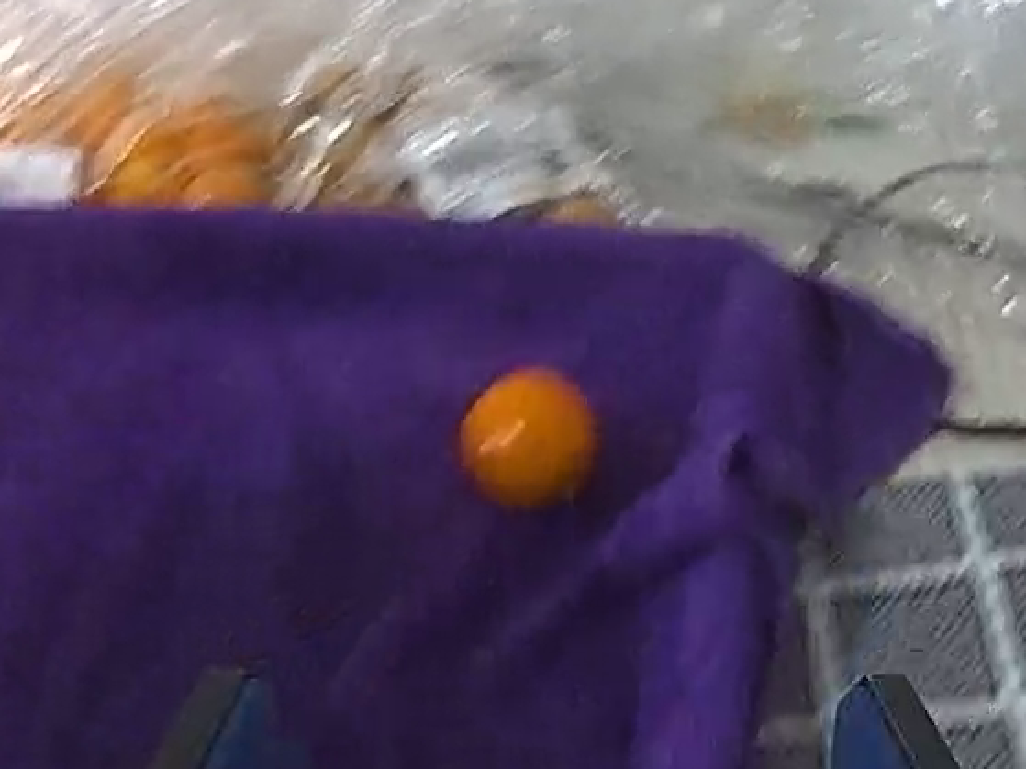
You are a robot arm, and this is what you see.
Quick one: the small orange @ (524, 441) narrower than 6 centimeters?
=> yep
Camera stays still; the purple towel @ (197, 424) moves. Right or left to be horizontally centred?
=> right
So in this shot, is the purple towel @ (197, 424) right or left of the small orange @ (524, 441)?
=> left
